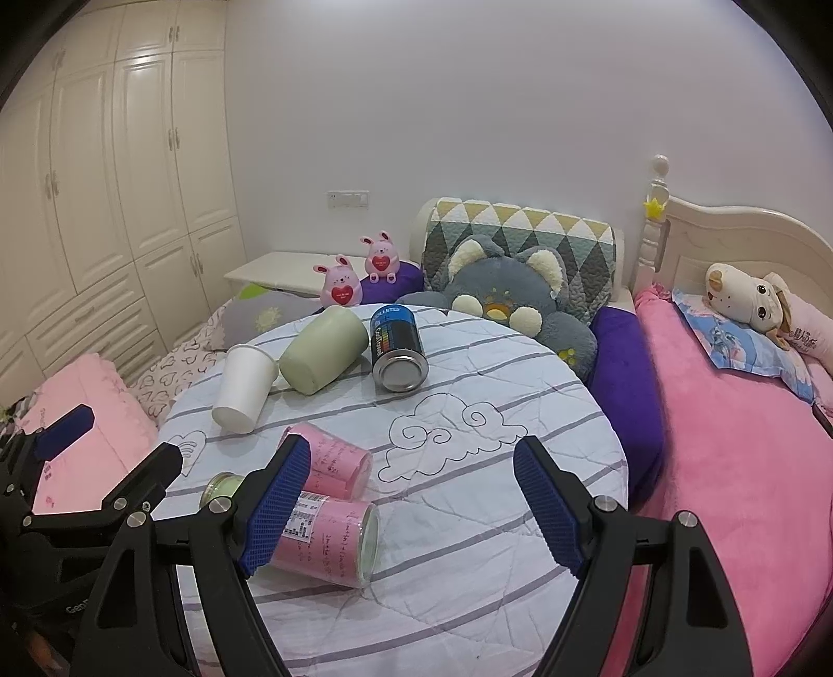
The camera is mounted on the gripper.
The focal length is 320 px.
Question: If the white paper cup must end up exactly halfway across the photo, which way does it travel, left or right?
[A] left
[B] right
Answer: B

Question: Say someone nudges the white paper cup straight toward the middle of the picture. Would it slide right or left?
[A] right
[B] left
Answer: A

